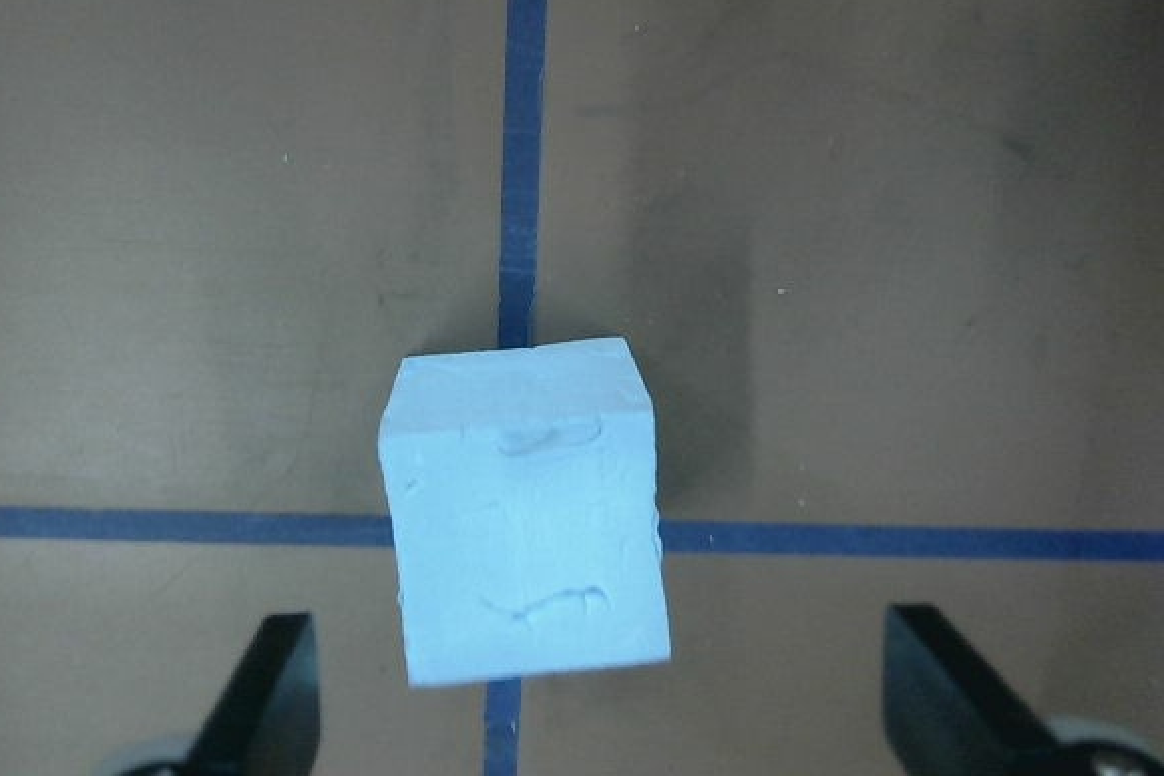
<question>Would a 12 cm slot accommodate the block at [513, 453] widthwise?</question>
<answer>yep</answer>
